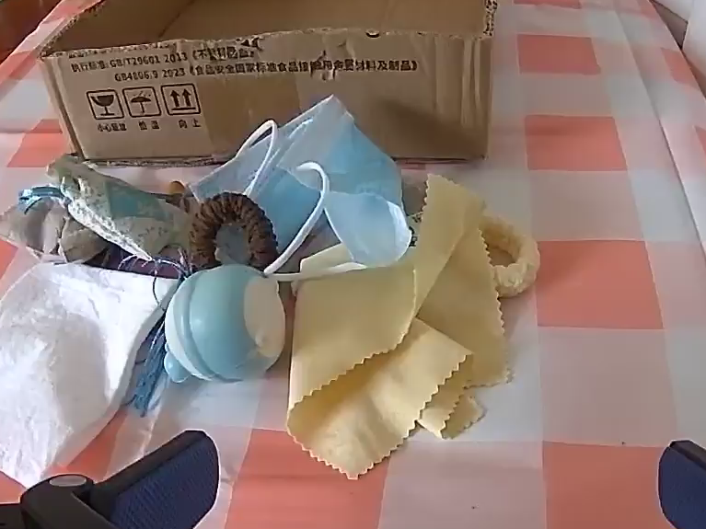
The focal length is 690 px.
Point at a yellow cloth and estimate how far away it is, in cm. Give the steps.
Position in the image: (389, 351)
Edge pixels: (349, 273), (473, 422)
Size in the image = sqrt((473 - 349)**2 + (422 - 273)**2) = 194 px
Actual size ~ 7.7 cm
Distance = focal length * actual size / size in the image = 690 * 7.7 / 194 = 27.4 cm
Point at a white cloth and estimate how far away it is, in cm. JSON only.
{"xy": [52, 356], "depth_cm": 26.3}
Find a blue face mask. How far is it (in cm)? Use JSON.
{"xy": [349, 173], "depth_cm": 28.8}
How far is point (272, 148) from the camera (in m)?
0.31
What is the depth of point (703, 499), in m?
0.11
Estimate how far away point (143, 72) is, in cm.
32.8
